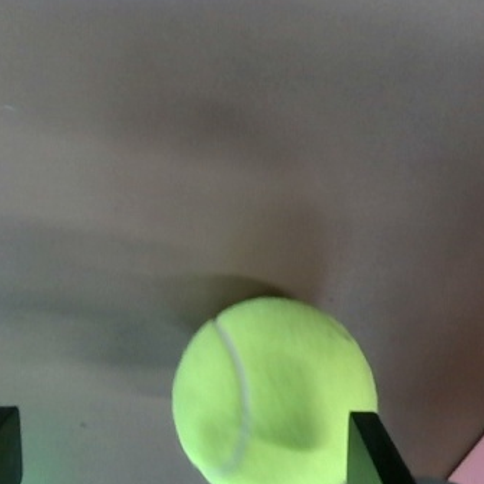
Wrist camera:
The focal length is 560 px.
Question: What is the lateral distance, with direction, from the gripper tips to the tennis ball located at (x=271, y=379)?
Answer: right: 2.5 cm

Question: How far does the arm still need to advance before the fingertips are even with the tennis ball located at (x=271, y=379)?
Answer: 0.6 cm

